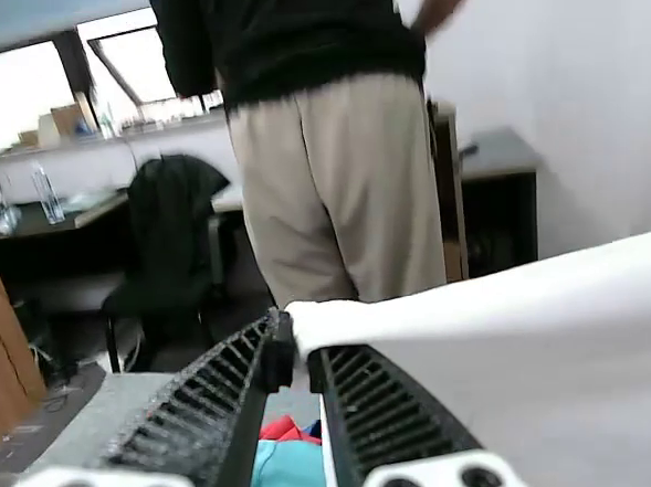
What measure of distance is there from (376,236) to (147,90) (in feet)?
6.125

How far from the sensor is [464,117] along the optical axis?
77.21 inches

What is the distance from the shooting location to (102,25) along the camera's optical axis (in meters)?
2.213

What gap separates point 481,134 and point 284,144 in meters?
1.371

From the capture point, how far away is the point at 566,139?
171.5cm

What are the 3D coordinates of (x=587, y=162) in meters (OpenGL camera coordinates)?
(0.859, 0.265, -1.674)

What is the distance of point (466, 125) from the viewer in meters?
1.968

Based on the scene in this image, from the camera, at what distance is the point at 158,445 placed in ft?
0.272

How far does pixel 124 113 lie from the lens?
7.679ft

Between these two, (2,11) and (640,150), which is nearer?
(640,150)

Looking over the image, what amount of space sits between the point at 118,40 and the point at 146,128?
412 mm

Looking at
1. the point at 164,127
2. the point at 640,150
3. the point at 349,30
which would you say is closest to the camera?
the point at 349,30

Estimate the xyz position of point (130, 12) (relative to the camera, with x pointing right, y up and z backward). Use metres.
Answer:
(-0.850, 1.009, -2.180)

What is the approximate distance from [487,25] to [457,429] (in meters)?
1.993

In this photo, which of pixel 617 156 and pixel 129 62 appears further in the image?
pixel 129 62

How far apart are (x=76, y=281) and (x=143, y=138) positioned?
73.5 centimetres

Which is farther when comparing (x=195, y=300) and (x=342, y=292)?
(x=195, y=300)

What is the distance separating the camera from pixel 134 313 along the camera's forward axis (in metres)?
1.901

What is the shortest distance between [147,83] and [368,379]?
2444mm

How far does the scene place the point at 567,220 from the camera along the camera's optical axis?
178.3 centimetres

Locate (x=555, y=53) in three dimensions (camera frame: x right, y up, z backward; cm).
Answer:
(75.6, 62.5, -167.3)

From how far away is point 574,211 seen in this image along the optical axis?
1.755 m

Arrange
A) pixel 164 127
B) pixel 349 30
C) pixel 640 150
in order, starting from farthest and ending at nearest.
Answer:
pixel 164 127 → pixel 640 150 → pixel 349 30
